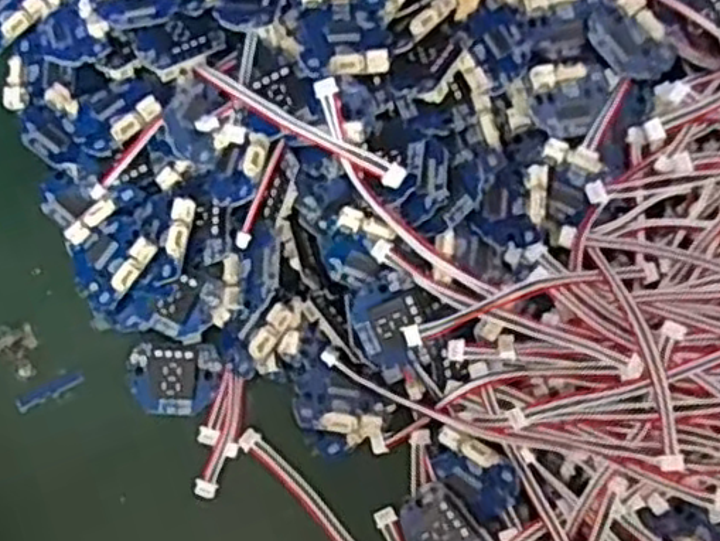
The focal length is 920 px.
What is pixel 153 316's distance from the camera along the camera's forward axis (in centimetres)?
28.8

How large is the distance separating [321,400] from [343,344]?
0.018 metres

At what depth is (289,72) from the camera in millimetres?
283

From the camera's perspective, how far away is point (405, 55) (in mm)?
290

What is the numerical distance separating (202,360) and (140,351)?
0.020 metres

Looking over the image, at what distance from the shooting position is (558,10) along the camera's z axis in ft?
0.972

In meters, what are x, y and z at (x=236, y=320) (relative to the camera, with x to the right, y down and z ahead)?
(-0.039, 0.016, 0.285)

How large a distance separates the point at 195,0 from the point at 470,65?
0.310 ft

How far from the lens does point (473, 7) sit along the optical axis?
0.296 metres

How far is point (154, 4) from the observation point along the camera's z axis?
0.301m

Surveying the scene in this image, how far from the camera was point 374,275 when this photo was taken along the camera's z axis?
27.9cm

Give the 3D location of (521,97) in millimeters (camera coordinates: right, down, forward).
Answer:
(50, -54, 288)

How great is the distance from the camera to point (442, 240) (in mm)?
279

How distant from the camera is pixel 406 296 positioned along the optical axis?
0.276m

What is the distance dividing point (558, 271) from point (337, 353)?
2.78 inches

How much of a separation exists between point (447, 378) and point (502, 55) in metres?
0.102

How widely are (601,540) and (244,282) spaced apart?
0.130 m

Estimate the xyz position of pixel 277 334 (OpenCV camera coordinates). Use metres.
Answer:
(-0.025, 0.019, 0.275)
